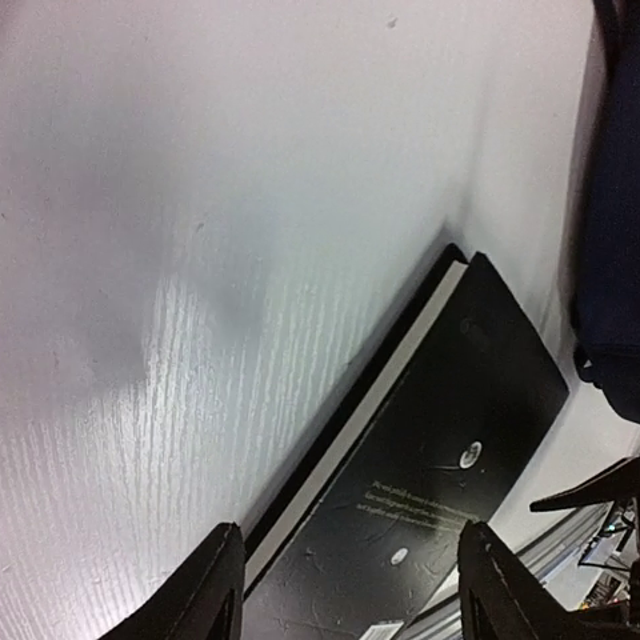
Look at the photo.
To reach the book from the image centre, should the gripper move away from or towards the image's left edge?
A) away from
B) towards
A)
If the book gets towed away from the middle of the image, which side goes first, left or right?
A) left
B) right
B)
